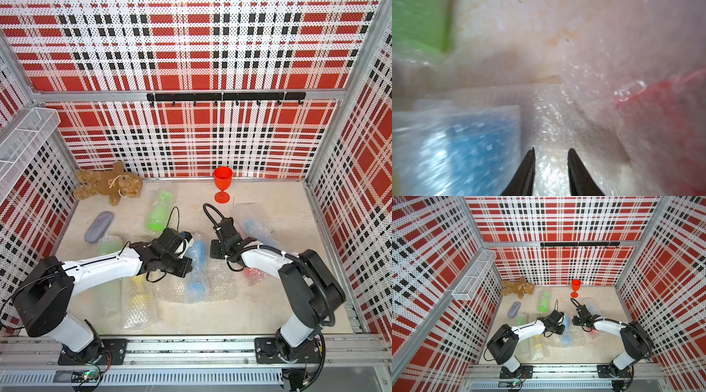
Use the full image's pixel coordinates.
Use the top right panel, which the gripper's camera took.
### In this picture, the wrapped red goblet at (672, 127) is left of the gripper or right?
right

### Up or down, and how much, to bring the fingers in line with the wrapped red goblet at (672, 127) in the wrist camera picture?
1.7 cm up

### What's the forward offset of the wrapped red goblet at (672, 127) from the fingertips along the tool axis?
1.9 cm

